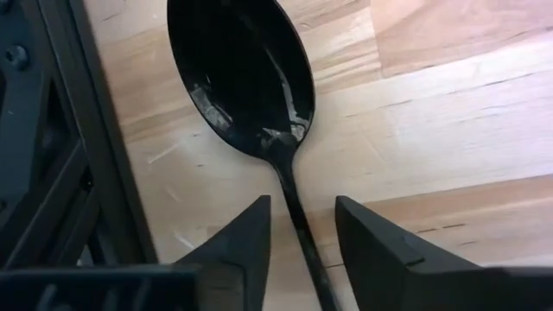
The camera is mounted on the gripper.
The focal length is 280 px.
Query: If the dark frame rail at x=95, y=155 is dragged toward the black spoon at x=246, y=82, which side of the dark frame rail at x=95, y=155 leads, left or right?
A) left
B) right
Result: B
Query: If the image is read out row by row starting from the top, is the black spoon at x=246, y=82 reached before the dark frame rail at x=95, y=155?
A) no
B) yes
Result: B
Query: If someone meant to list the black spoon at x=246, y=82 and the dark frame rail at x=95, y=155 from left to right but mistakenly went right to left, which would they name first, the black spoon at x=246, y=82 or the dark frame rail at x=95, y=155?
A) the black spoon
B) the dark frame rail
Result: A
